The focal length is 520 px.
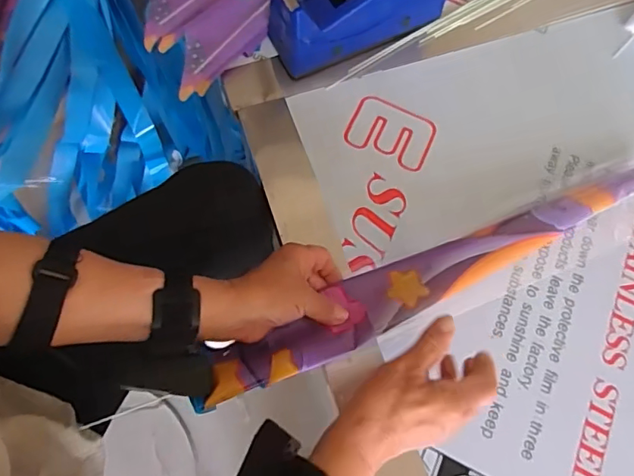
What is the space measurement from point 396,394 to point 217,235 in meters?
0.256

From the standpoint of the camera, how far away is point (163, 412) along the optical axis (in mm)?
884

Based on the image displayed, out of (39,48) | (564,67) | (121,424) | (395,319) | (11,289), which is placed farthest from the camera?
(121,424)

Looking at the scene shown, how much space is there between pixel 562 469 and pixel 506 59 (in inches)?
17.14

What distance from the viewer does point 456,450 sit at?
479 millimetres

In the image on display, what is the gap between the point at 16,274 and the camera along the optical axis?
1.108ft

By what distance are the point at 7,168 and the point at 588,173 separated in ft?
2.638

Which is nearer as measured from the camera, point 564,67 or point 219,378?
point 219,378

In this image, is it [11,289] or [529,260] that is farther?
[529,260]

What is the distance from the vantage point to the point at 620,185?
537mm

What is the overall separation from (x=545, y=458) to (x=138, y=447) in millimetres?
645

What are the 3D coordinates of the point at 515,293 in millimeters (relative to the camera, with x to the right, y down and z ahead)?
(195, 54, 525)

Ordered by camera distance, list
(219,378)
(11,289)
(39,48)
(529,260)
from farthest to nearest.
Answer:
(39,48) > (529,260) > (219,378) > (11,289)

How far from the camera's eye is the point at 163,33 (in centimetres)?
57.8

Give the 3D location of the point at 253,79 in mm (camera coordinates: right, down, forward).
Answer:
(-76, -187, 592)

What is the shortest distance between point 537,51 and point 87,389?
598mm

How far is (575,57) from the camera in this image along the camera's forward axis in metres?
0.613

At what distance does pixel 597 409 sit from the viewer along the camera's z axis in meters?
0.497

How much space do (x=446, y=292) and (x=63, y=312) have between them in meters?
0.317

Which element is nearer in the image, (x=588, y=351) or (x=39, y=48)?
(x=588, y=351)

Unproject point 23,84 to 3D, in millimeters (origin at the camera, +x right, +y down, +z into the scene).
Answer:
(-461, -241, 774)

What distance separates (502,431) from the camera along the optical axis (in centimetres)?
48.8

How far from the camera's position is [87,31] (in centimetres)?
80.5
